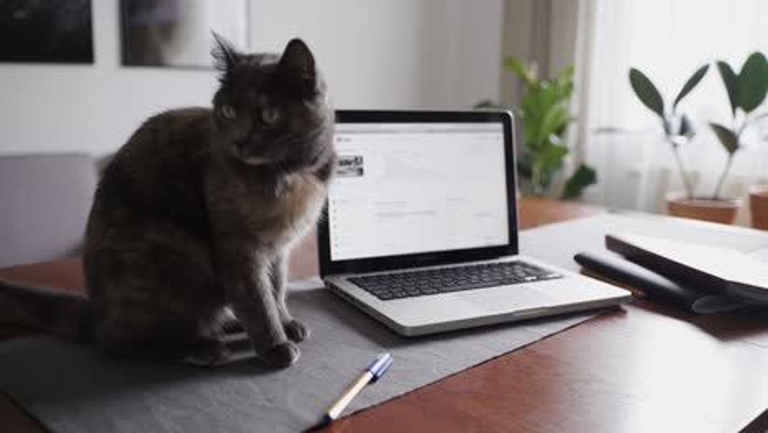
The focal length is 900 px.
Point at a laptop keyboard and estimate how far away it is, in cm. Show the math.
Location: (452, 279)
Edges: (350, 281), (560, 274)
Size in pixels = √((560 - 350)² + (281 - 274)²) = 210 px
Physical size ≈ 28.0 cm
Distance from the camera = focal length × physical size / size in pixels = 900 × 28.0 / 210 = 120.0 cm
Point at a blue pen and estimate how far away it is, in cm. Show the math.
Location: (360, 386)
Edges: (324, 420), (389, 355)
Size in pixels = √((389 - 324)² + (420 - 355)²) = 92 px
Physical size ≈ 10.0 cm
Distance from the camera = focal length × physical size / size in pixels = 900 × 10.0 / 92 = 97.8 cm
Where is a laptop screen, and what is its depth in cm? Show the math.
Location: (417, 189)
Edges: (329, 202), (506, 176)
Size in pixels = √((506 - 329)² + (202 - 176)²) = 179 px
Physical size ≈ 25.5 cm
Distance from the camera = focal length × physical size / size in pixels = 900 × 25.5 / 179 = 128.2 cm
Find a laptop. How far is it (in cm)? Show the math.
Location: (437, 225)
Edges: (335, 143), (555, 314)
Size in pixels = √((555 - 335)² + (314 - 143)²) = 279 px
Physical size ≈ 38.8 cm
Distance from the camera = focal length × physical size / size in pixels = 900 × 38.8 / 279 = 125.2 cm
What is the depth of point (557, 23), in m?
2.895
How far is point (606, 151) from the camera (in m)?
2.858
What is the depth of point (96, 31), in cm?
225.8
